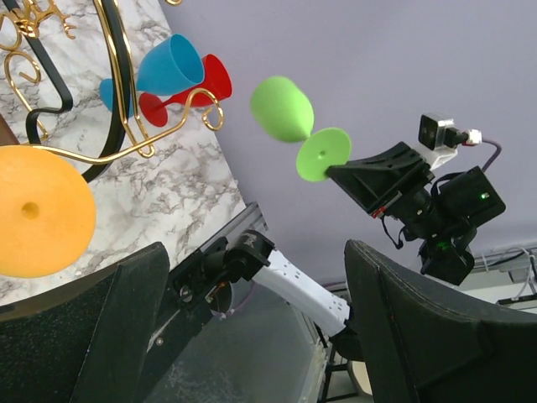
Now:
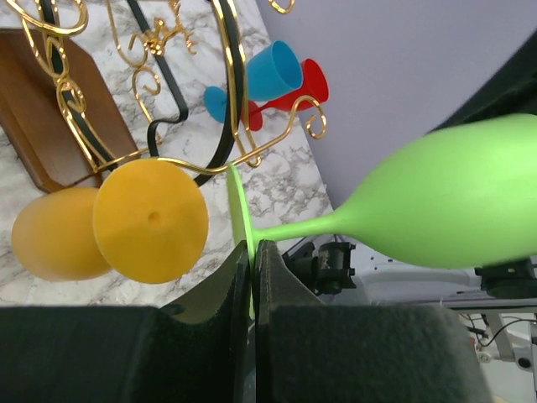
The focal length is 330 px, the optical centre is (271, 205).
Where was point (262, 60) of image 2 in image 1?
[160, 52]
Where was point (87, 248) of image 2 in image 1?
out of view
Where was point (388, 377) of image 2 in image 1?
on the gripper
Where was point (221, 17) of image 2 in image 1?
[99, 2]
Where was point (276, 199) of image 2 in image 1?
[185, 195]
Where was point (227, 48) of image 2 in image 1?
[109, 34]
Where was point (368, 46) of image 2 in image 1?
[269, 46]
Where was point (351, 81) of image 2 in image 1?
[255, 79]
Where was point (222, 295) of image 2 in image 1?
on the gripper
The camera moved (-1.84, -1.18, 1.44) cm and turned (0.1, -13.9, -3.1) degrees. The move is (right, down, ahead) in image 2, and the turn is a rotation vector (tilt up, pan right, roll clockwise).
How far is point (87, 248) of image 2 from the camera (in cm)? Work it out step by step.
Match in image 1: out of view, so can't triangulate
Depth by eye ≈ 23.4 cm
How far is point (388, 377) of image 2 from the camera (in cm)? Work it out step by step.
Match in image 1: it moves with the camera, so can't triangulate
Depth by eye ≈ 3.0 cm
